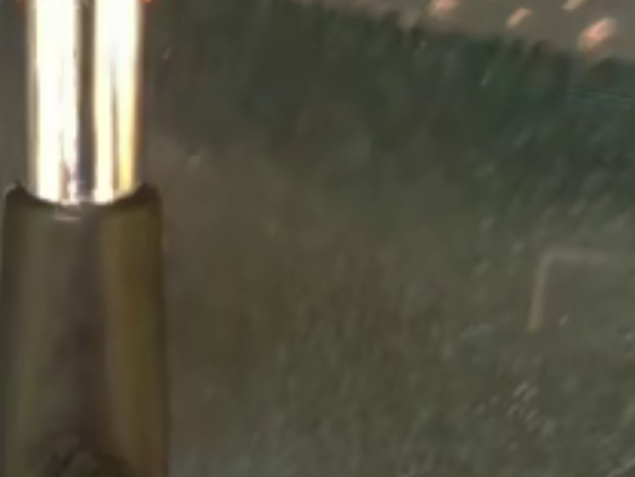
camera proximity the surface at x=135, y=203 vs the surface at x=422, y=117:
the surface at x=135, y=203
the surface at x=493, y=310 distance from lens:
34.3 cm
measured distance the surface at x=422, y=117 to the surface at x=419, y=99:
0.7 cm
viewer distance to the surface at x=254, y=386:
31.6 cm
depth at the surface at x=419, y=99:
35.4 cm
